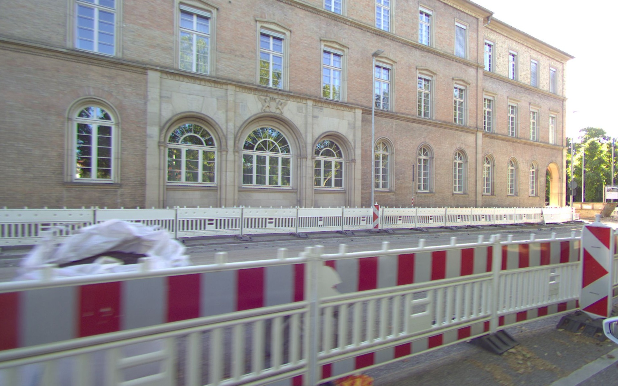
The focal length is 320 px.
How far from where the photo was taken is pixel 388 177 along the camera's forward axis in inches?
692

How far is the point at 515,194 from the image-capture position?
2435 cm

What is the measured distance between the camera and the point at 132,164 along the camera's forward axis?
11.4 meters

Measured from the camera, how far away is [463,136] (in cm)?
2066

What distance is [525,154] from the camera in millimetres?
24981

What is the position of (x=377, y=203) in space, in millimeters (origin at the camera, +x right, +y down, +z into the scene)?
(2904, 346, 13847)

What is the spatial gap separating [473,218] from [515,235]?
4.36 m

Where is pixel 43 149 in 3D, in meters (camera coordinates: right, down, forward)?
(-8.56, -1.42, 10.14)

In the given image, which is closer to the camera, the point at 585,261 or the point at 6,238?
the point at 585,261

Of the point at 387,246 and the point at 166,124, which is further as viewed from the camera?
the point at 166,124

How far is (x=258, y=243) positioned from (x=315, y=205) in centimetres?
556

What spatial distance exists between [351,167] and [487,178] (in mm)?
12656

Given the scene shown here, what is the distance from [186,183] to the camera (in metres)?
12.6

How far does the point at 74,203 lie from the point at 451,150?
19516 mm

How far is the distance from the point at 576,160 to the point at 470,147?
3997 centimetres

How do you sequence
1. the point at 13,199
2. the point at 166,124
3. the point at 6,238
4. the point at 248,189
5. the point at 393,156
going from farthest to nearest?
the point at 393,156
the point at 248,189
the point at 166,124
the point at 13,199
the point at 6,238

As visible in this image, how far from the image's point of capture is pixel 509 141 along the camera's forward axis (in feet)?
78.3

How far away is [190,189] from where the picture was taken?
12670 millimetres

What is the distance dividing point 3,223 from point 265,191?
852 cm

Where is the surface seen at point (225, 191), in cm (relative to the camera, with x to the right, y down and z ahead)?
(-350, -15, 1293)

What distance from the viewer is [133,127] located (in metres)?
11.4

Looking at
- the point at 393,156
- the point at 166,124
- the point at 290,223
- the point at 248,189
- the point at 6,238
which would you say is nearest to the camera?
the point at 6,238
